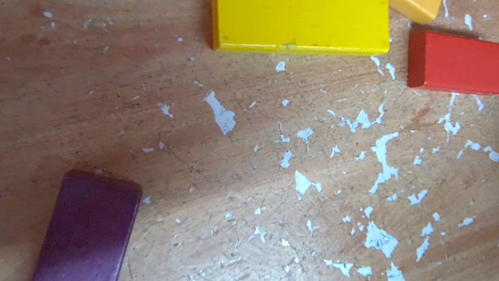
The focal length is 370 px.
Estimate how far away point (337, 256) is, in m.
0.197
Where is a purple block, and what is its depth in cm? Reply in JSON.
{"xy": [80, 258], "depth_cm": 13.9}
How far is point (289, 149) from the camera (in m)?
0.187
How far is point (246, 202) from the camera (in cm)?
17.9
